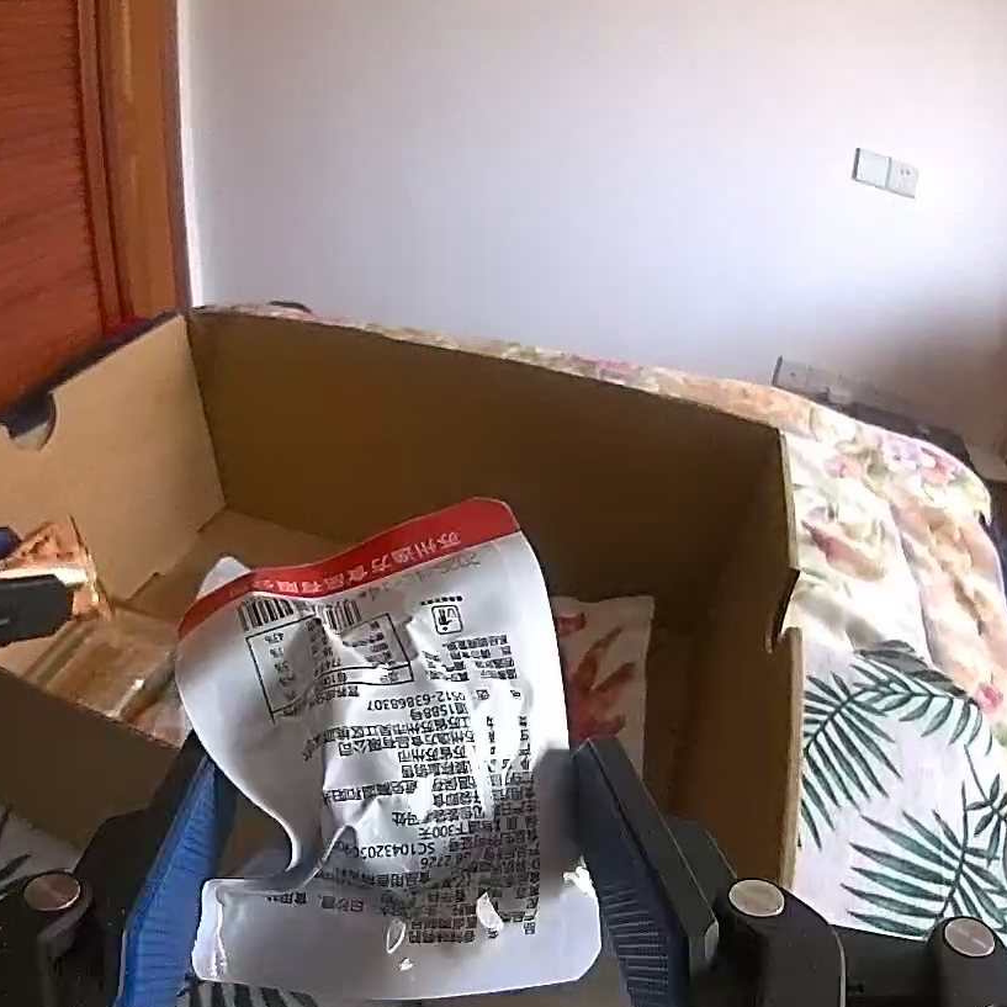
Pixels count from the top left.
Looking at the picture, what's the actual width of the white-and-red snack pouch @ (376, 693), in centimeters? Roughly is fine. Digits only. 5
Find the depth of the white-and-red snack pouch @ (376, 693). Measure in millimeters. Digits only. 111
